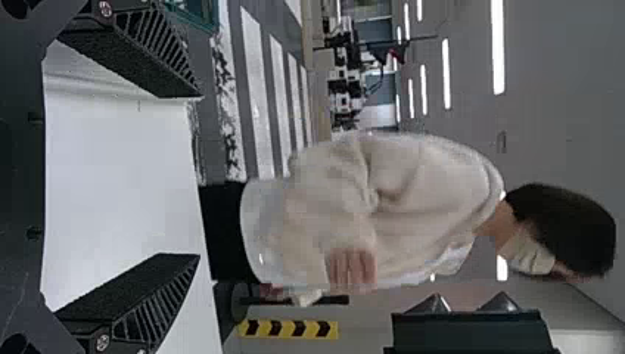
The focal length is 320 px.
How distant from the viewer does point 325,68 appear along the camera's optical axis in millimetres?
6751

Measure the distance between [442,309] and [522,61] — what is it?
2758mm

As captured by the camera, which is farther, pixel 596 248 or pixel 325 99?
pixel 325 99

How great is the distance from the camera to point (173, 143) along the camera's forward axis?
1.961ft

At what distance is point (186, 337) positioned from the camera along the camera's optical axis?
0.591 meters

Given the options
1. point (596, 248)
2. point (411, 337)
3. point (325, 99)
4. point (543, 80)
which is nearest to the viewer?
point (596, 248)

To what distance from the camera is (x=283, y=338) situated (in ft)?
8.069

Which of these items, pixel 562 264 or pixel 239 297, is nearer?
pixel 562 264

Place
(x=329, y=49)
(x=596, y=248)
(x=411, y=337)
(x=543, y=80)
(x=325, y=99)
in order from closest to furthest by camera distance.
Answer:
1. (x=596, y=248)
2. (x=411, y=337)
3. (x=543, y=80)
4. (x=329, y=49)
5. (x=325, y=99)

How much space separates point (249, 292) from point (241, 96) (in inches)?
68.55

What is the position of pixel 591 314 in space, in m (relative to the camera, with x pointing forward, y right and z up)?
(2.225, 1.958, -0.979)

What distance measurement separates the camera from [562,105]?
102.00 inches

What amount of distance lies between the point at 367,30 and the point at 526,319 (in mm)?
15169

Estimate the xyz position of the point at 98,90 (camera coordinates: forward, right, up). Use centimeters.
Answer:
(42.5, -28.8, 11.4)

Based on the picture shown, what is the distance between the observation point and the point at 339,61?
895.8 centimetres

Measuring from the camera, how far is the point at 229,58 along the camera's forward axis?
2.709 m

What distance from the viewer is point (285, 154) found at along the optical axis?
4313 millimetres

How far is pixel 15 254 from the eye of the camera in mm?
127

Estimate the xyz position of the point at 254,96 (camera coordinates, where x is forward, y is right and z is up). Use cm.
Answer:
(324.8, -59.3, 80.2)

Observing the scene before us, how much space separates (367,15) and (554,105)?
13.496 m

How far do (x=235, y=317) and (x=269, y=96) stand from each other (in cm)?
243.3

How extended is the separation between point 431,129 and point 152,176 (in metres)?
8.077
